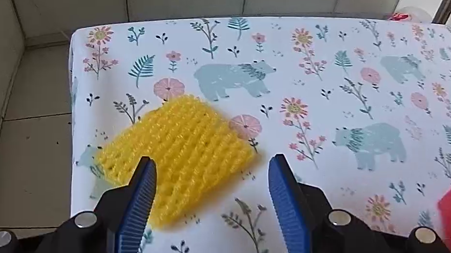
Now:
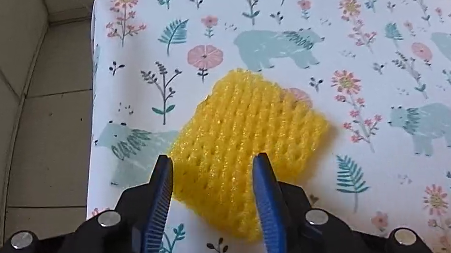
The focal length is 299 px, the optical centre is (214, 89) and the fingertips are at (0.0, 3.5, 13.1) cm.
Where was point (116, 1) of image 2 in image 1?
[91, 38]
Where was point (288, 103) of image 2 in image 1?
[221, 128]
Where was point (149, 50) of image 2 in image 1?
[120, 83]
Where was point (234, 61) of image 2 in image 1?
[194, 92]
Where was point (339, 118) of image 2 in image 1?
[286, 140]
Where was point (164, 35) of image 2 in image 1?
[134, 69]
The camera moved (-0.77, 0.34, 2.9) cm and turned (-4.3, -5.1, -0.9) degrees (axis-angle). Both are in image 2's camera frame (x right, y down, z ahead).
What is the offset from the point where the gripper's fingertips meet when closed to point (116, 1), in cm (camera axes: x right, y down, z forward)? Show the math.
Same point in image 1: (91, 38)
Lens distortion: too large to triangulate
Estimated depth: about 20.9 cm
Right of the camera: about -7.4 cm
Down from the camera: about -6.6 cm
From the fingertips = (right, down, depth) - fingertips = (-7.4, -6.6, 20.9) - (0.0, 3.5, 13.1) = (-7.4, -10.1, 7.8) cm
Would closing now pinch that exact spot? no
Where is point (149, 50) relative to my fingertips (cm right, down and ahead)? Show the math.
Same point in image 1: (120, 83)
Lens distortion: small
Corrected for the turn = (120, 83) rotated by (4.3, 5.1, 0.9) degrees = (148, 60)
Shift in y = 60 - 50 = 10 px
Pixels from centre = 60 - 89 = -29 px
Depth = (focal length * move down - pixels from centre * move ahead) / shift = (299 * 0.34 - (-29) * 2.9) / 10 = (101.66 - (-84.1)) / 10 = 185.76 / 10 = 18.6 cm
Right of the camera: about -4.2 cm
Down from the camera: about -2.5 cm
From the fingertips = (right, down, depth) - fingertips = (-4.2, -2.5, 18.6) - (0.0, 3.5, 13.1) = (-4.2, -6.0, 5.5) cm
Would closing now pinch that exact spot? no
